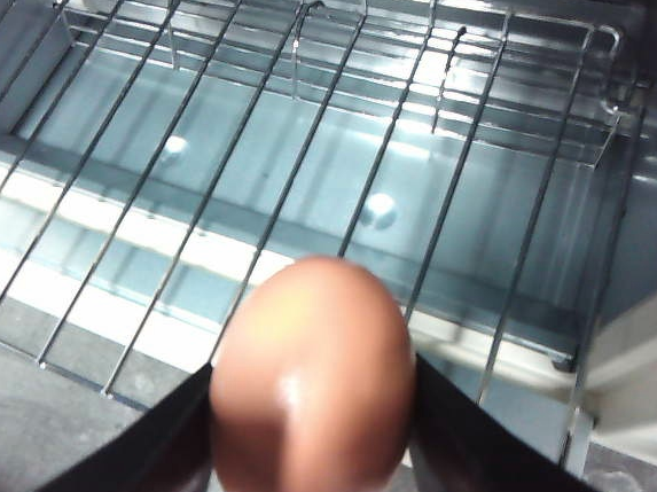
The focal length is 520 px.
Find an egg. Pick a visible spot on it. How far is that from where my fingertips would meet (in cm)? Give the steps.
Where the fingertips would meet: pixel (313, 374), depth: about 12.3 cm
Egg: pixel (314, 375), depth: about 9.4 cm
Forward = object depth - fingertip depth = 9.4 - 12.3 = -2.9 cm
Right of the fingertips: about 0.0 cm
Down from the fingertips: about -0.7 cm
Straight-line distance = sqrt(forward^2 + right^2 + down^2) = sqrt((-2.9)^2 + 0.0^2 + (-0.7)^2) = 3.0 cm
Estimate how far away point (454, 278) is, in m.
0.198
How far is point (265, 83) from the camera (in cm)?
24.1
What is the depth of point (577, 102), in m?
0.216
